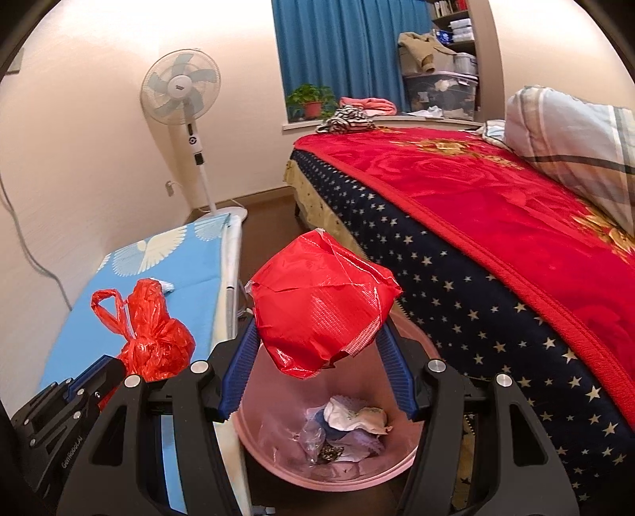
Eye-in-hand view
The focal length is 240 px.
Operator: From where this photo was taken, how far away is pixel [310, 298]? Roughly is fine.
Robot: 115 mm.
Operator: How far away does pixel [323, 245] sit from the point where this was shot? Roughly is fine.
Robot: 138 mm.
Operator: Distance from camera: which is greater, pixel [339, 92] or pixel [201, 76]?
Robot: Pixel [339, 92].
